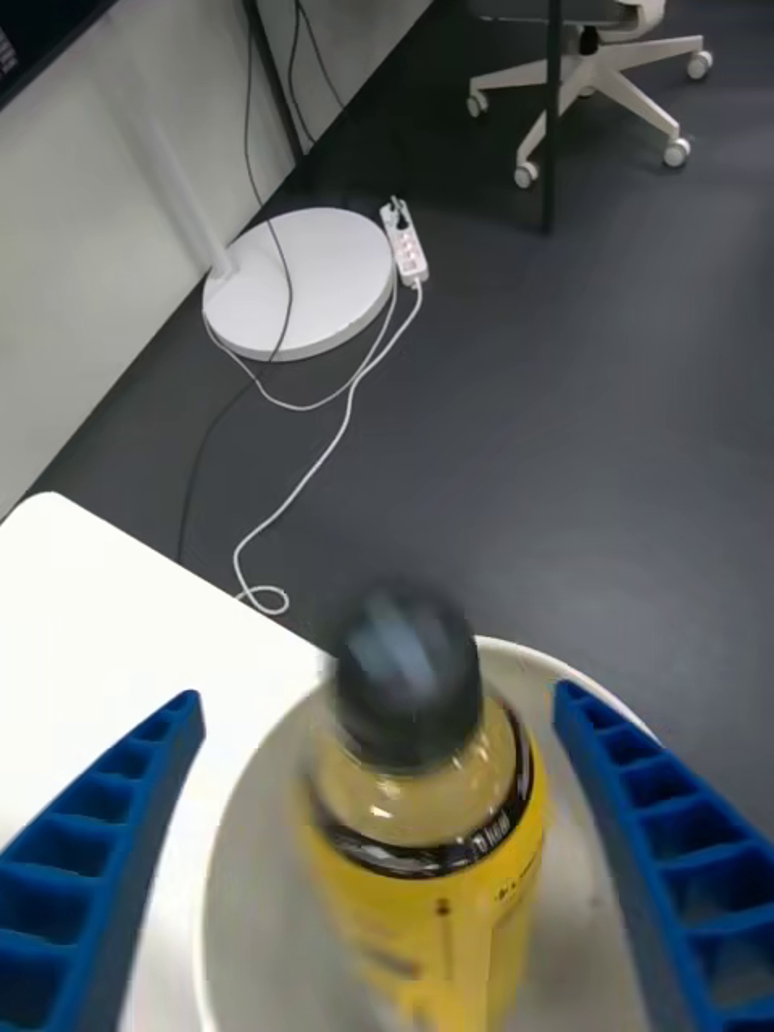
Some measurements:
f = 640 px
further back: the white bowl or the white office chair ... white office chair
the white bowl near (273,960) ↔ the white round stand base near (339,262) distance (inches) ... 68.3
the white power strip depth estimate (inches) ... 67.6
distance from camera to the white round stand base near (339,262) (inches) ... 69.2
